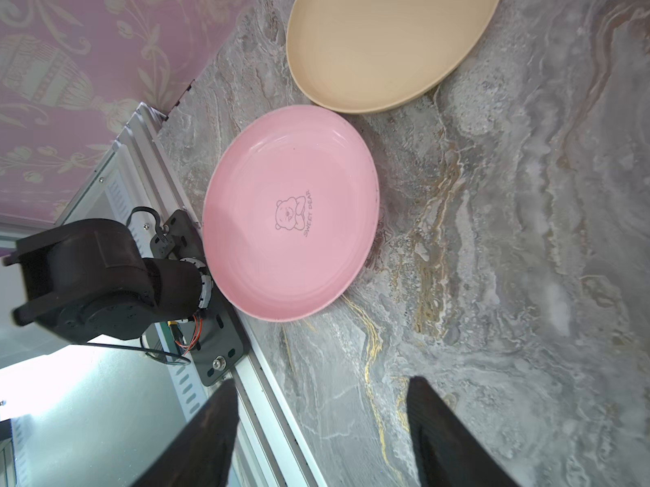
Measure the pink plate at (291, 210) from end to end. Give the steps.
True size ≈ 20.1 cm
Edges: (261, 318), (320, 107)
Size in the image = √((320 − 261)² + (318 − 107)²) = 219 px
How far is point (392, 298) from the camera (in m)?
0.240
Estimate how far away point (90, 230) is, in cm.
21.0
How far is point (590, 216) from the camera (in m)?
0.191
